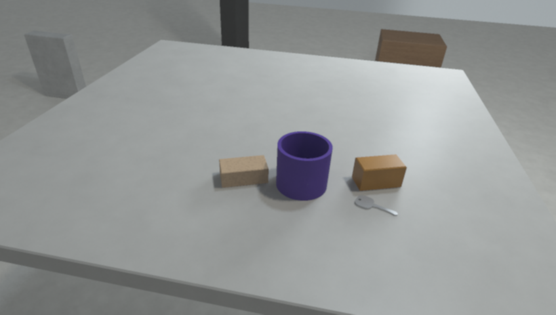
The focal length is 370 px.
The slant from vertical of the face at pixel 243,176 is 0°.
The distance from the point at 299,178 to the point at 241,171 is 9 cm.
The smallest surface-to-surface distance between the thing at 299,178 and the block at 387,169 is 4 cm.
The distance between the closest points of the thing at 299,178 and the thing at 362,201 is 4 cm.
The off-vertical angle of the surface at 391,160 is 90°.
